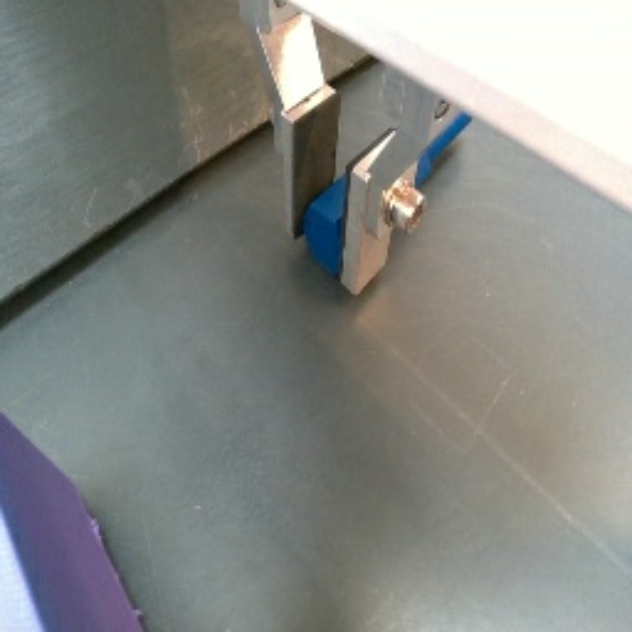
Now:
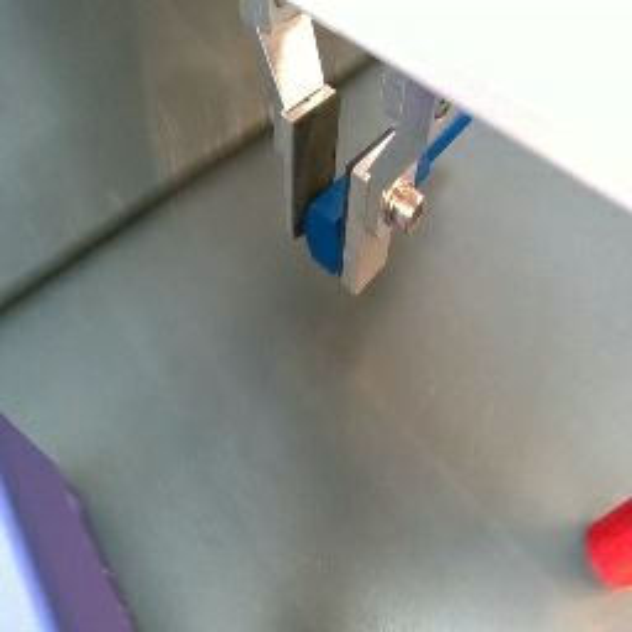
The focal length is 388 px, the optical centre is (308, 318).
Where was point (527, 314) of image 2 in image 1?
[598, 300]
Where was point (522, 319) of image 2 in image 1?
[593, 306]
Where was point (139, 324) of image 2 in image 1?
[161, 321]
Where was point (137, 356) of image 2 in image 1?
[159, 355]
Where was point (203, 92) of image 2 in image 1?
[228, 77]
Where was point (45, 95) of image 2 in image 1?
[62, 77]
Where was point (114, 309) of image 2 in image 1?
[134, 306]
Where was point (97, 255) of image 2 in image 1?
[116, 250]
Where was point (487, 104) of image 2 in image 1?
on the gripper
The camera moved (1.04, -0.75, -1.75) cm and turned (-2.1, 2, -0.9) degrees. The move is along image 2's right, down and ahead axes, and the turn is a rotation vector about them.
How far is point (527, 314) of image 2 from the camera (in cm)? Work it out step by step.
Same point in image 1: (598, 300)
Lens distortion: small
Corrected for the turn = (598, 300) rotated by (2.1, -2, 0.9) degrees = (578, 291)
Parallax in x = 578 − 527 = 51 px
Pixels from centre = 578 − 308 = 270 px
Depth = (focal length × move right − pixels from centre × move ahead) ÷ parallax = (388 × 1.04 − 270 × (-1.75)) ÷ 51 = (403.52 − (-472.5)) ÷ 51 = 876.02 ÷ 51 = 17.2 cm
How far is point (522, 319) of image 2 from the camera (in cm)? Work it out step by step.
Same point in image 1: (593, 306)
Lens distortion: small
Corrected for the turn = (593, 306) rotated by (2.1, -2, 0.9) degrees = (573, 296)
Parallax in x = 573 − 522 = 51 px
Pixels from centre = 573 − 308 = 265 px
Depth = (focal length × move right − pixels from centre × move ahead) ÷ parallax = (388 × 1.04 − 265 × (-1.75)) ÷ 51 = (403.52 − (-463.75)) ÷ 51 = 867.27 ÷ 51 = 17.0 cm
